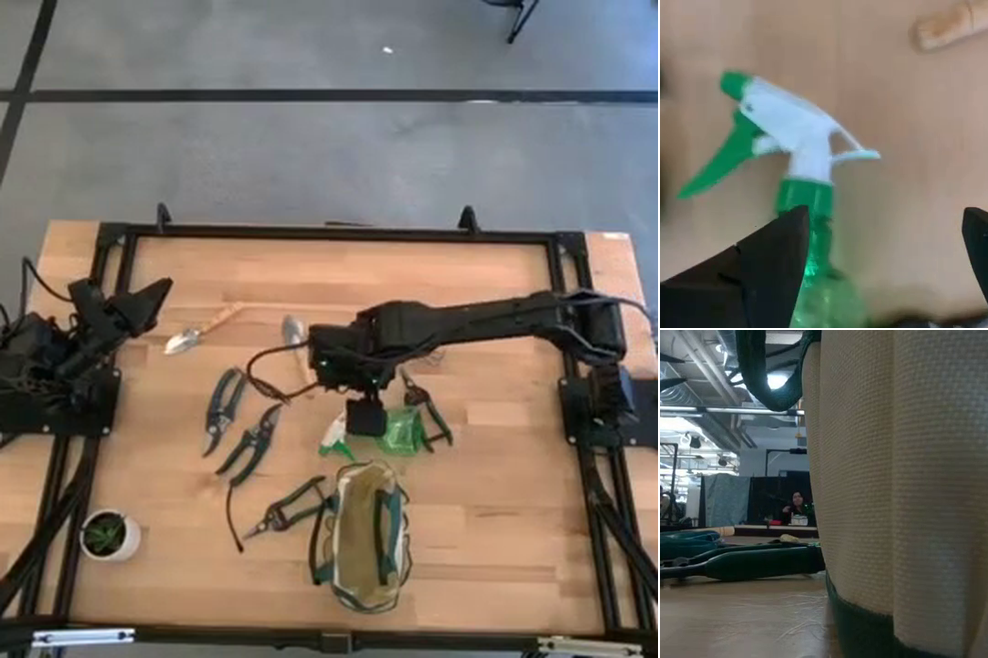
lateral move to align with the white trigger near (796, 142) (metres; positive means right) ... -0.043
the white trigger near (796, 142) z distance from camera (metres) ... 0.156
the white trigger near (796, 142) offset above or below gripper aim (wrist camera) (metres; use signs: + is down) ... -0.013
